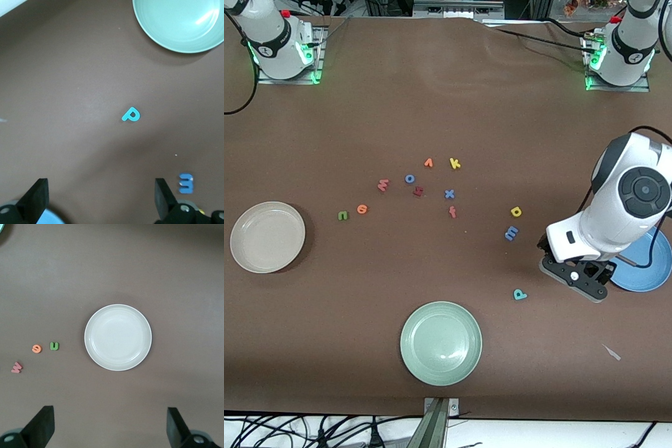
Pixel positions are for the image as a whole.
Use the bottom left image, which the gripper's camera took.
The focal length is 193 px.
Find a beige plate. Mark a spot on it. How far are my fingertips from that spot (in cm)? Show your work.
Where the fingertips would meet: pixel (112, 411), depth ≈ 16.4 cm
Beige plate: pixel (118, 337), depth ≈ 58.5 cm
Ahead = object depth − fingertip depth = 58.5 − 16.4 = 42.1 cm
Right of the fingertips ≈ -1.0 cm
Down from the fingertips ≈ -7.2 cm
Distance = √(ahead² + right² + down²) = √(42.1² + (-1.0)² + (-7.2)²) = 42.7 cm
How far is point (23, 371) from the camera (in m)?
0.601
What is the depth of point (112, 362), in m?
0.591
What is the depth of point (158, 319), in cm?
58.8
